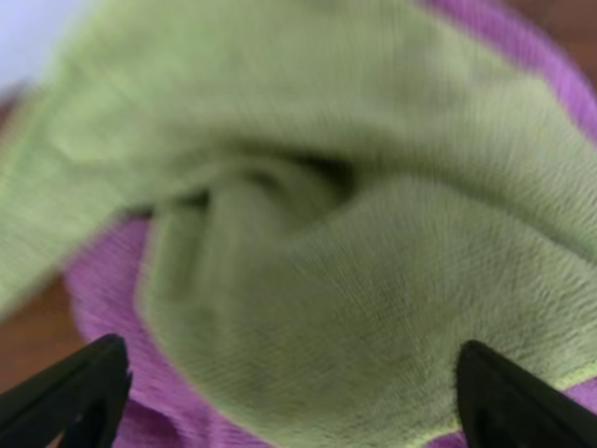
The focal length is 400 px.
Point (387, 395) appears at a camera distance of 11.6 centimeters.
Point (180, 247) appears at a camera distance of 15.8 centimeters.
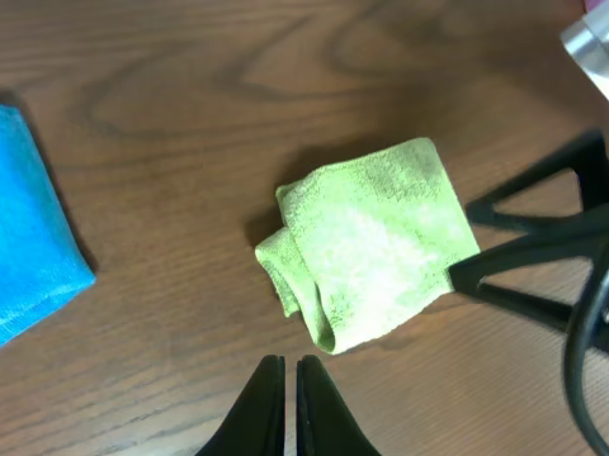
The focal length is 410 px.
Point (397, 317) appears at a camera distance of 30.7 centimeters.
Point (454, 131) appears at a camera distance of 38.0 centimeters.
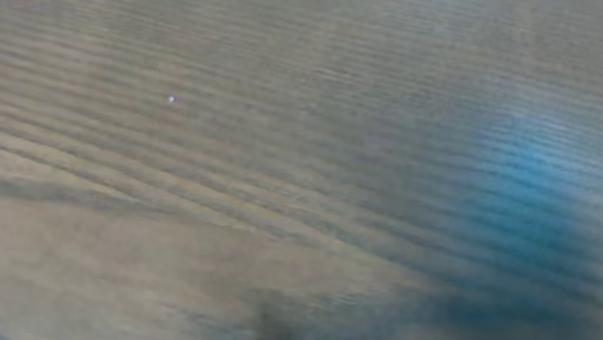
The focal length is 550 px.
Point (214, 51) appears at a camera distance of 25.2 centimeters.
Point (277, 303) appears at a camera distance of 19.2 centimeters.
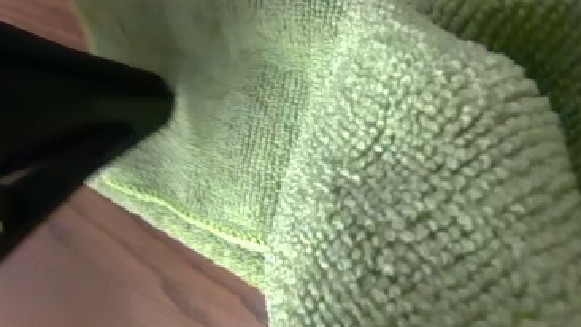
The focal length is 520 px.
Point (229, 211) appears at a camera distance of 16.8 centimeters.
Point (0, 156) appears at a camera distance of 13.2 centimeters.
